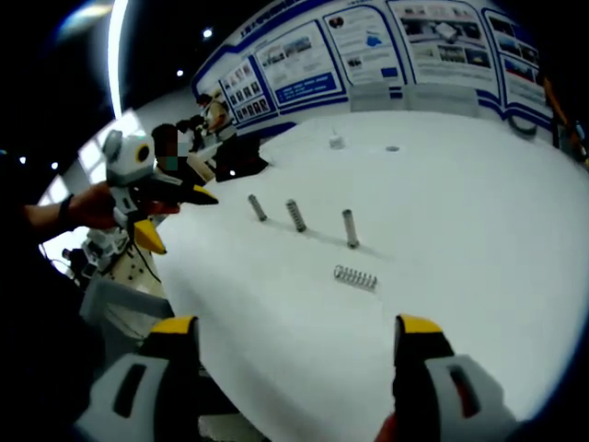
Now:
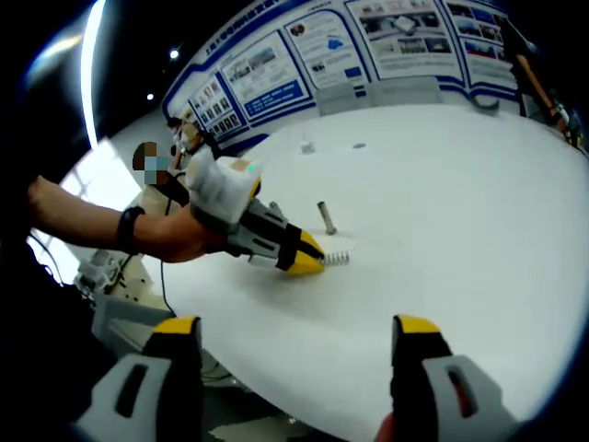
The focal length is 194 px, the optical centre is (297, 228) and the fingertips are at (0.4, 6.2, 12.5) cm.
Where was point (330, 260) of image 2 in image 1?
[348, 277]
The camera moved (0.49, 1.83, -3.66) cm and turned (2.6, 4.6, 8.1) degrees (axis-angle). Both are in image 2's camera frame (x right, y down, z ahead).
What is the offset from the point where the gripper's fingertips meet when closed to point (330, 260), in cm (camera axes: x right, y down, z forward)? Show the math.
Match in image 1: (348, 277)
Lens distortion: too large to triangulate
Depth by eye: about 26.1 cm
Right of the camera: about 4.6 cm
Down from the camera: about 4.4 cm
Offset = (right, down, depth) - fingertips = (4.6, 4.4, 26.1) - (0.4, 6.2, 12.5) = (4.2, -1.8, 13.6) cm
Between the fingers? no
